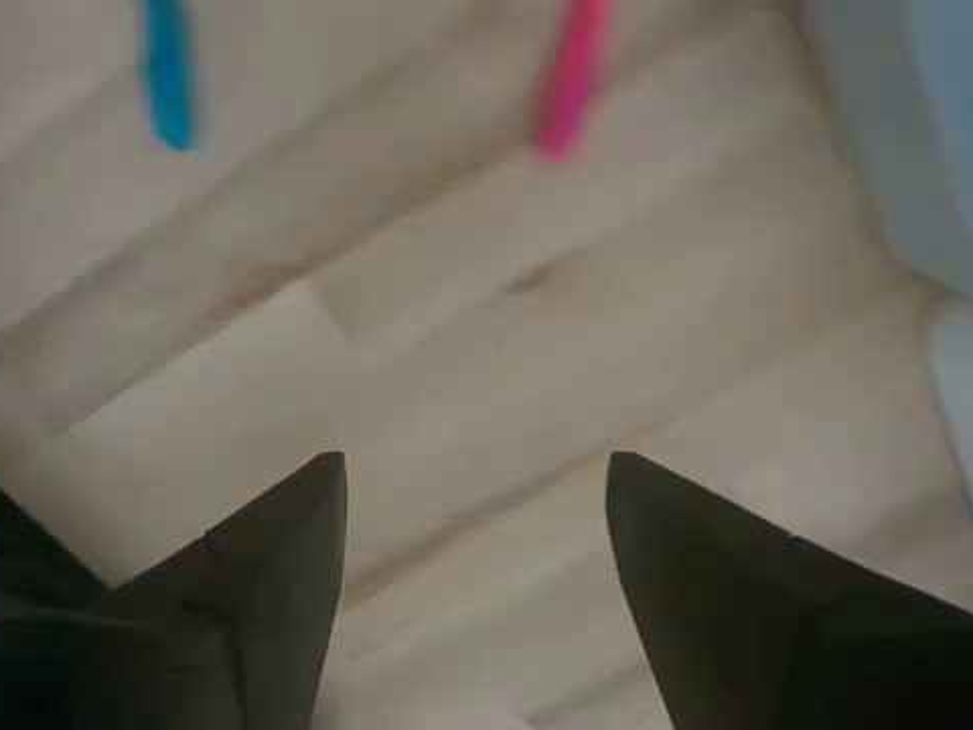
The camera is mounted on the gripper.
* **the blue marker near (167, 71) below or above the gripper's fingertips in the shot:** above
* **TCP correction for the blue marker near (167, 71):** left: 10 cm, up: 7 cm
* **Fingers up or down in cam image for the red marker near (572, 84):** up
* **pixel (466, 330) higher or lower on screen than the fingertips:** higher
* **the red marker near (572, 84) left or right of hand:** right
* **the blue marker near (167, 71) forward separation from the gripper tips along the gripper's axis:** 15 cm
